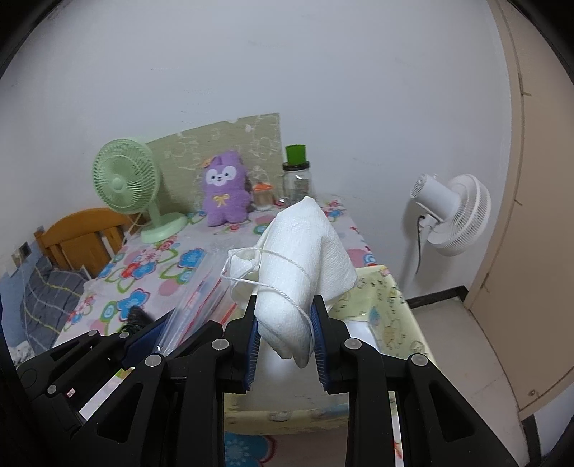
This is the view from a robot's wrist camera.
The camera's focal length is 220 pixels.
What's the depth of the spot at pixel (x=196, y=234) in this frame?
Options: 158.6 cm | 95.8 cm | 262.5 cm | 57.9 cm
57.9 cm

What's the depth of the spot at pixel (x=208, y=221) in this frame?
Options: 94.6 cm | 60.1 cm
60.1 cm

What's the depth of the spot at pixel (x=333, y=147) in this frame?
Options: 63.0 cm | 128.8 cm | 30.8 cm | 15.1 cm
63.0 cm

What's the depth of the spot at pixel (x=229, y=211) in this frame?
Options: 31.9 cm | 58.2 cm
58.2 cm

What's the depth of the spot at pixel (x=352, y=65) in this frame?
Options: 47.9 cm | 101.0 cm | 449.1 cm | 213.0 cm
47.9 cm

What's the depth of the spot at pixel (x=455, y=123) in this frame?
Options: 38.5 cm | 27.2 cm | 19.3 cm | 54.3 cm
54.3 cm

